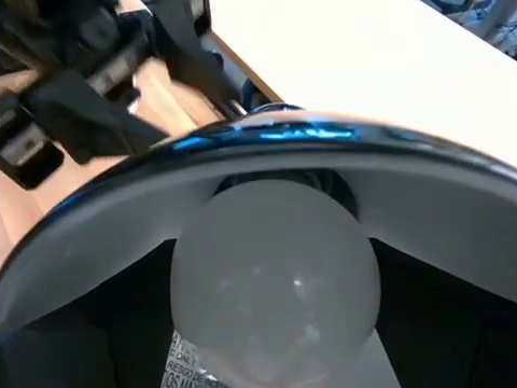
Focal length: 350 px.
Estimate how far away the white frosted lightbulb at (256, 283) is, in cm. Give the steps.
True size ≈ 5.2 cm
Opposite edges: (171, 283), (379, 283)
Apparent size = 379 - 171 = 208 px
Distance = focal length · true size / apparent size = 350 · 5.2 / 208 = 8.8 cm
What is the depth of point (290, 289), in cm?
8.3
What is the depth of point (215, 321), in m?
0.08
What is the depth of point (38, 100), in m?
0.18
